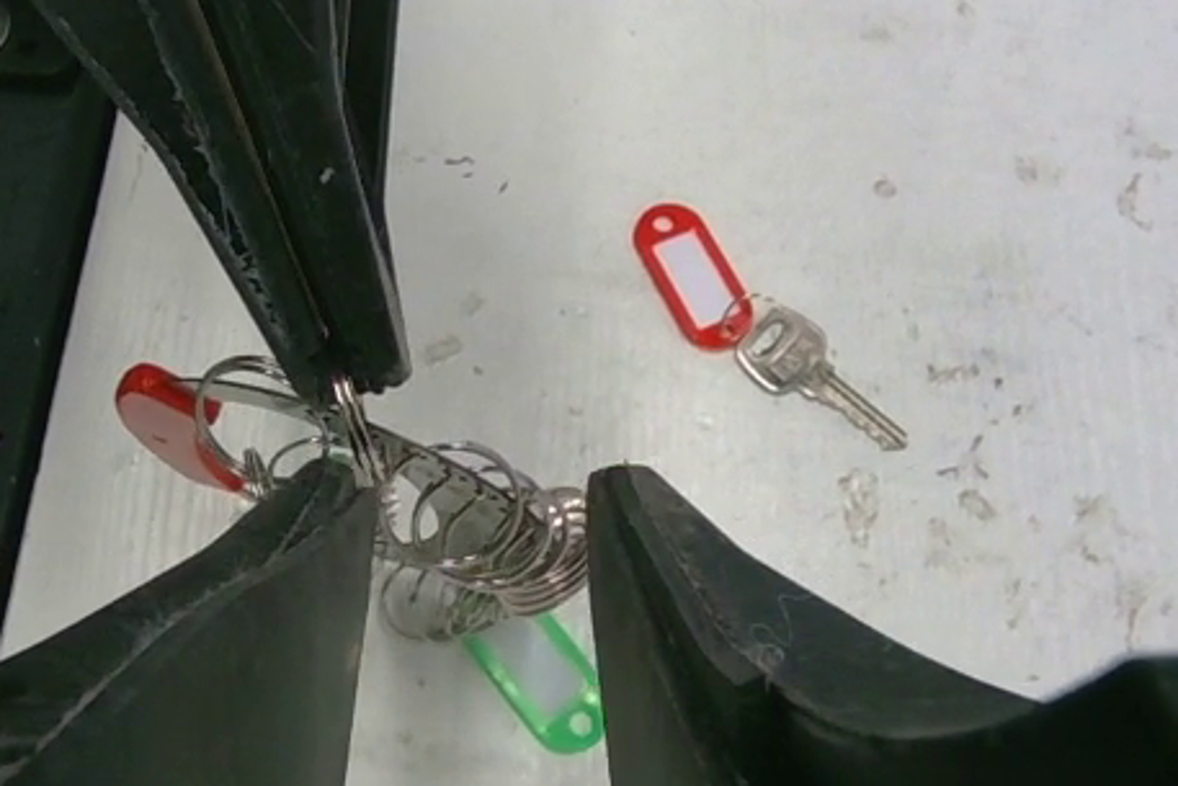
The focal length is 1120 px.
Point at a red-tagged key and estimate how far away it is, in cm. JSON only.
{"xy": [684, 258], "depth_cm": 33.1}
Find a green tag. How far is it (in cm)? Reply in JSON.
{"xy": [532, 658], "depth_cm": 29.0}
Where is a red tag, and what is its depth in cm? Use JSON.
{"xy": [153, 393], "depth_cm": 18.9}
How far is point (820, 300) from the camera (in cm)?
32.9
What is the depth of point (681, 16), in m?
0.366
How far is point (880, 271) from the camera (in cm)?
33.3
